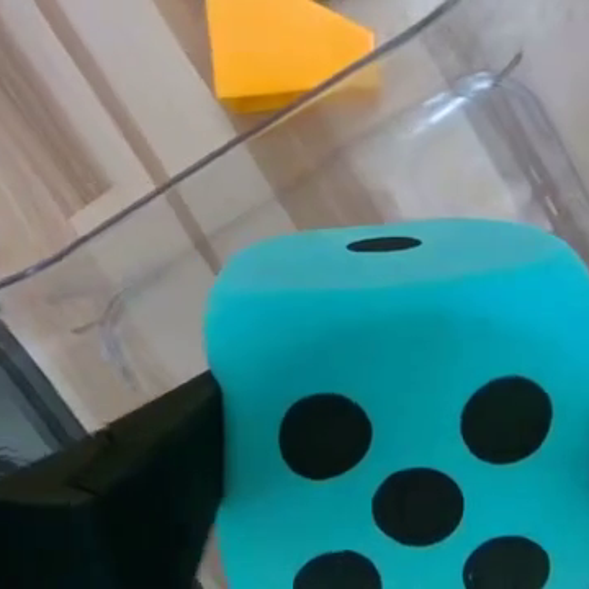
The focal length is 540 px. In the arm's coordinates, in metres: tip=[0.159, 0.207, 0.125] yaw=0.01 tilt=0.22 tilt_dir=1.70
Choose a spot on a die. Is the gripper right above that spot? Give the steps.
Die: pixel (411, 350)
Going straight down, the gripper lands at: (410, 386)
Gap right in the picture: about -0.002 m
Gap up in the picture: about 0.013 m
Picture right, in the arm's axes = (cos(yaw), sin(yaw)) = (cos(0.01), sin(0.01)) = (1.000, 0.010)
Picture up, in the arm's axes = (-sin(yaw), cos(yaw)) = (-0.010, 1.000)
Move = gap right * picture right + gap up * picture up = -0.002 * (1.000, 0.010) + 0.013 * (-0.010, 1.000) = (-0.002, 0.013) m
Target = tip + move = (0.159, 0.207) + (-0.002, 0.013) = (0.157, 0.220) m
Length of the move = sqrt((-0.002)^2 + 0.013^2) = 0.013 m
Lined up (within 0.02 m)? 0.013 < 0.02, so yes
